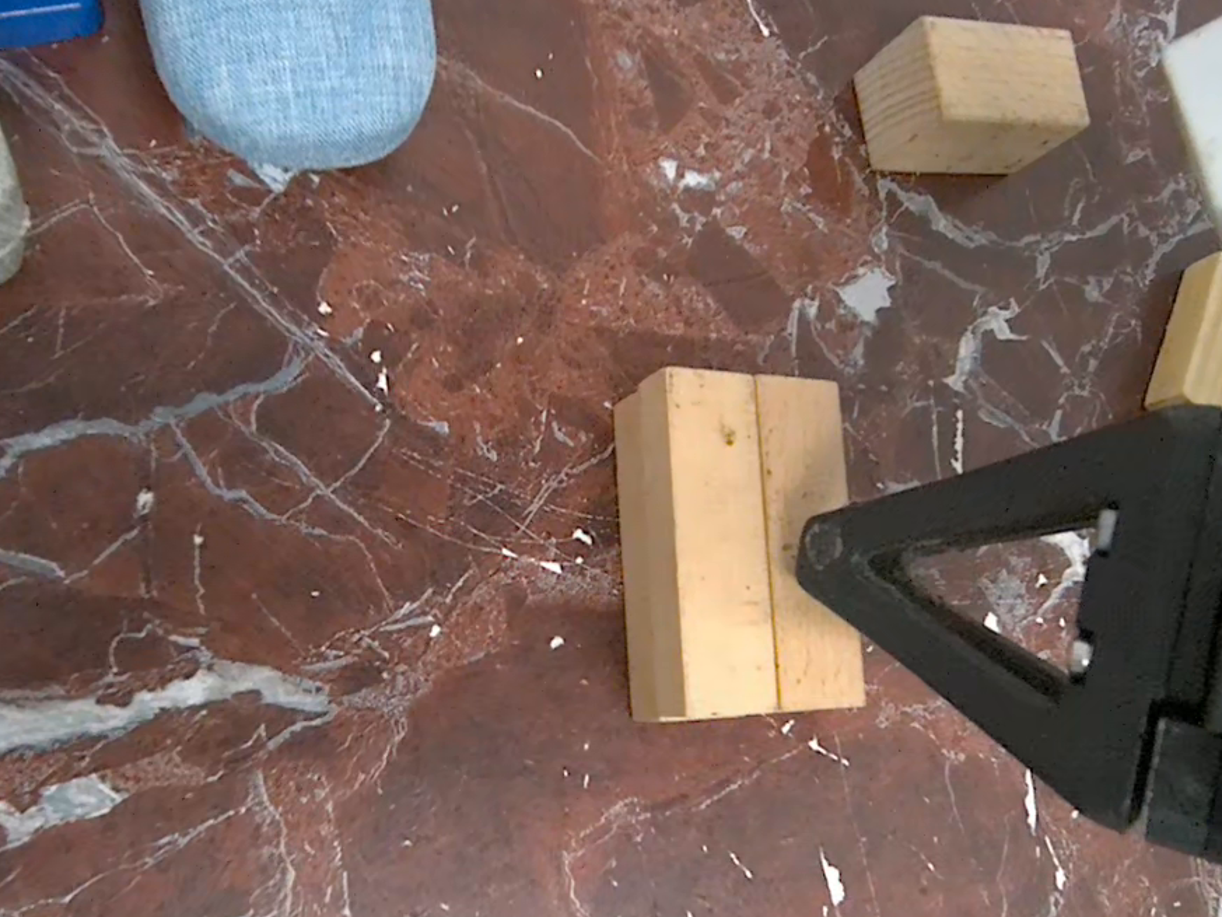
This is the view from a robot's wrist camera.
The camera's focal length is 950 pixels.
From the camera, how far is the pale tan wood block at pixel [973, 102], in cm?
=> 26.8 cm
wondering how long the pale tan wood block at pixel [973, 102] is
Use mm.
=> 68 mm
